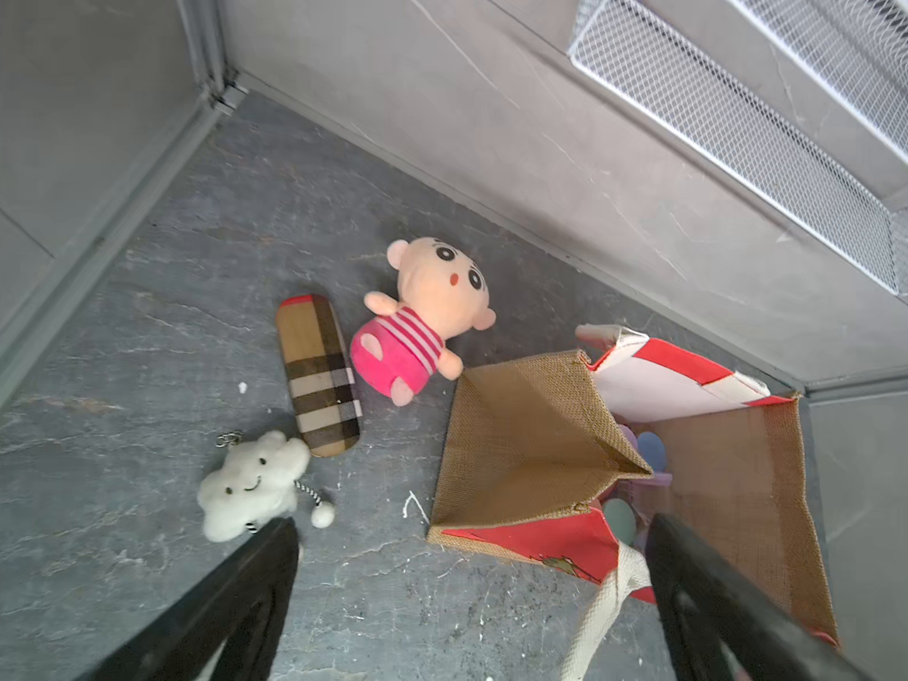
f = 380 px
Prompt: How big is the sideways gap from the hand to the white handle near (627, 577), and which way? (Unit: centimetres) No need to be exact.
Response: Right by 9 cm

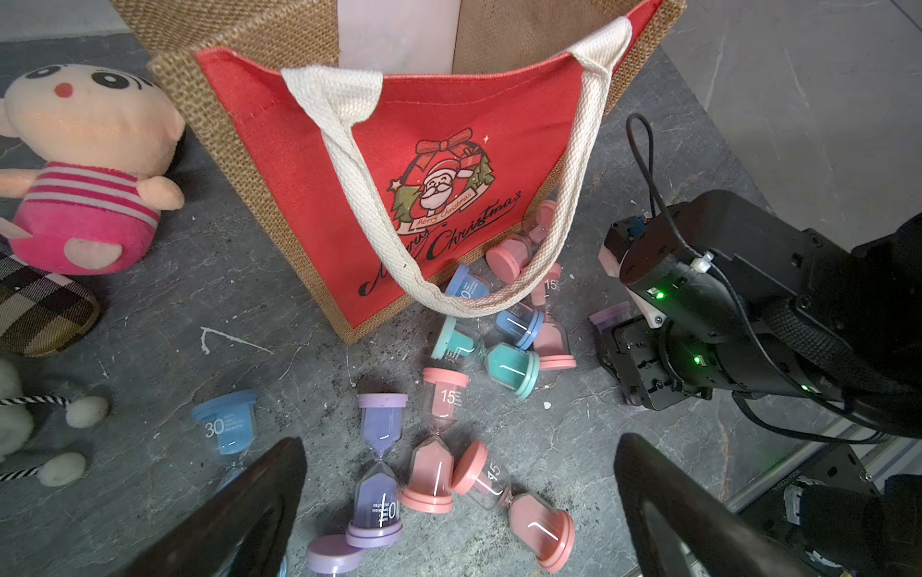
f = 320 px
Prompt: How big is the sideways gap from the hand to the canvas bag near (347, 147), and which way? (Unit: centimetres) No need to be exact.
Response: Left by 5 cm

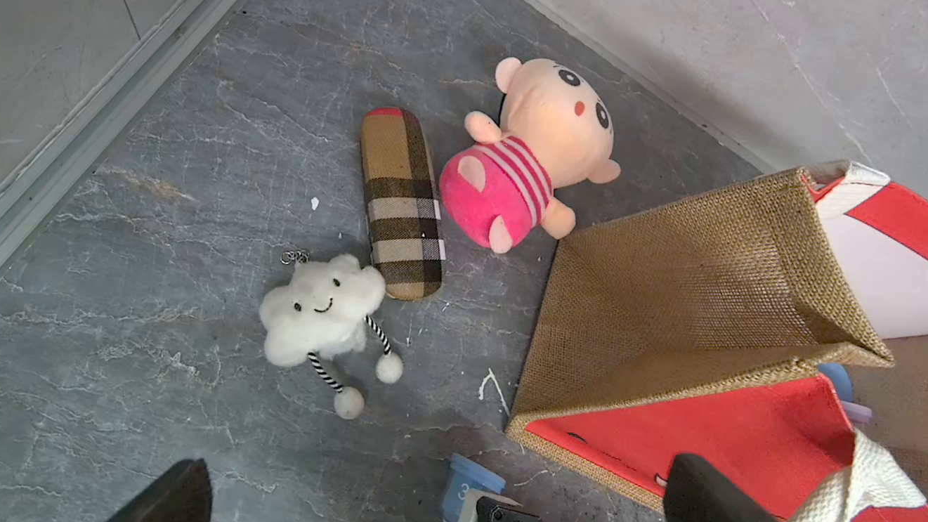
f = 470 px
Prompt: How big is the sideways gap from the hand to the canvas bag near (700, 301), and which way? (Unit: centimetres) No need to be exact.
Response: Right by 17 cm

